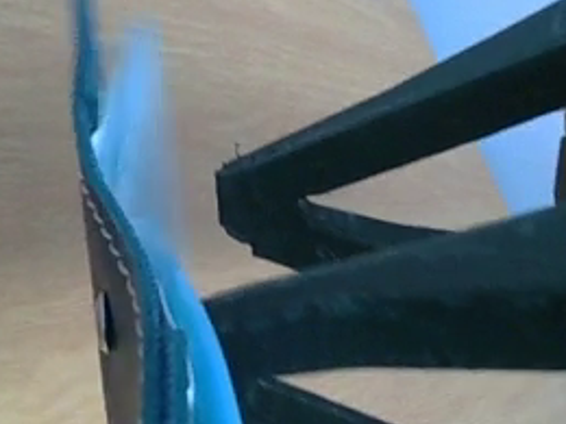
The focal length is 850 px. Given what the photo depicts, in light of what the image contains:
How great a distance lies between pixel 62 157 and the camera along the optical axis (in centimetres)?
35.8

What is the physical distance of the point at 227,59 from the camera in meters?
0.51

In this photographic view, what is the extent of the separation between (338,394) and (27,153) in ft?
0.65

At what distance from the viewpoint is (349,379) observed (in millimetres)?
449

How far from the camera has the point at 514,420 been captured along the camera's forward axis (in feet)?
1.91

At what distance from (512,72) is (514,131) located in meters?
0.67

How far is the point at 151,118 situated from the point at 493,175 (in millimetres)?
463

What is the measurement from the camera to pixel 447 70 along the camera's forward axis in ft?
0.47

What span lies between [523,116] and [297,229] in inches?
1.65

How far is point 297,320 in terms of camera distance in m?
0.10

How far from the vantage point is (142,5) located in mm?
465

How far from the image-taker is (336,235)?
0.16 m

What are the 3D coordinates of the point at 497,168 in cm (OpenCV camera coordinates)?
(18.8, -3.6, 79.3)

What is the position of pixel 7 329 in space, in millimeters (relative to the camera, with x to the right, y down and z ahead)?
(-98, 42, 293)

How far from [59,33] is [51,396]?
0.598 feet

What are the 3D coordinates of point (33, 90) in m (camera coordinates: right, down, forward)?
(-0.107, -0.052, 0.365)

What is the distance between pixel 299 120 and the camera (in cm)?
54.1
